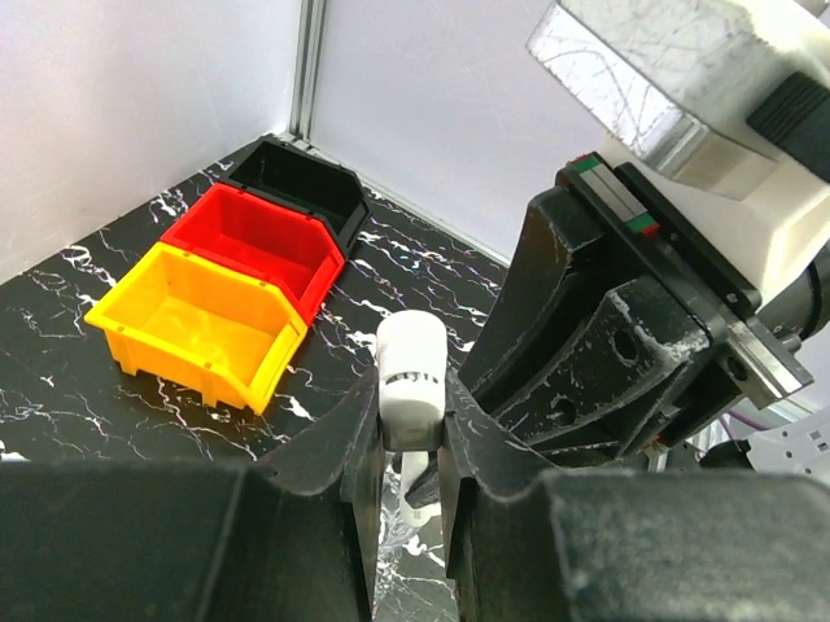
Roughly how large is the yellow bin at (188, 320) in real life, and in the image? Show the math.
Actual span ≈ 18.4 cm
Edge pixels: (108, 293), (287, 363)
Span in the image = sqrt((287 - 108)^2 + (363 - 293)^2) = 192 px
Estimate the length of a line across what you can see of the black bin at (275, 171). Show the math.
Actual span ≈ 18.2 cm
Edge pixels: (247, 153), (364, 223)
Span in the image = sqrt((364 - 247)^2 + (223 - 153)^2) = 136 px
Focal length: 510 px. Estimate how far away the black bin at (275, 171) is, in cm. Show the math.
Distance = focal length * actual span / span in the image = 510 * 18.2 / 136 = 68.2 cm
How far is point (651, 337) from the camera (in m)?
0.110
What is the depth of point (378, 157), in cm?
86.5
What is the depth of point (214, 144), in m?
0.735
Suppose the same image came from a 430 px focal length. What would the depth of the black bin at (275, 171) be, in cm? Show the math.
Distance = focal length * actual span / span in the image = 430 * 18.2 / 136 = 57.5 cm
